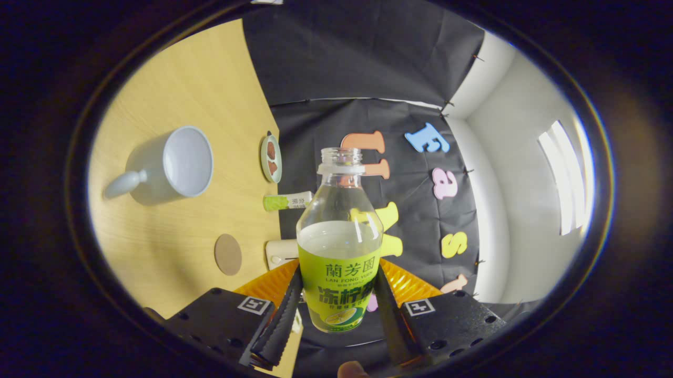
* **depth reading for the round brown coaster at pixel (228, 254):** 29.0cm.
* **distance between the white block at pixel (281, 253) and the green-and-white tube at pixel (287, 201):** 21.0cm.
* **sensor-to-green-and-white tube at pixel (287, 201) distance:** 58.5cm.
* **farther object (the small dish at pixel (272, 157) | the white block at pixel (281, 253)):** The small dish.
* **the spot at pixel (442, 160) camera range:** 103.2cm.
